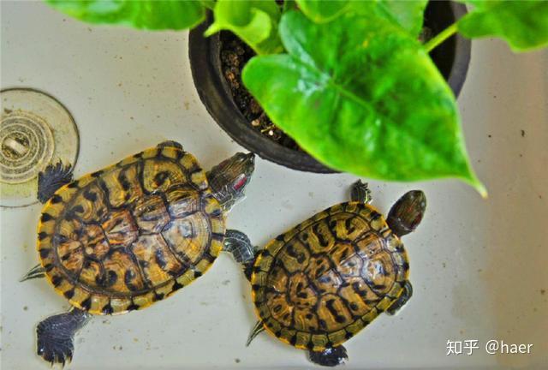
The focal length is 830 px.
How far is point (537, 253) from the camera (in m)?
0.780
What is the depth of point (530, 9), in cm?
49.0
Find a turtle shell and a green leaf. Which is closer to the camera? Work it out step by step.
Turtle shell: pixel (130, 232), depth ≈ 71.9 cm
Green leaf: pixel (362, 100), depth ≈ 47.9 cm
Compare the depths: 47.9 < 71.9
Answer: green leaf
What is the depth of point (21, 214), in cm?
76.7
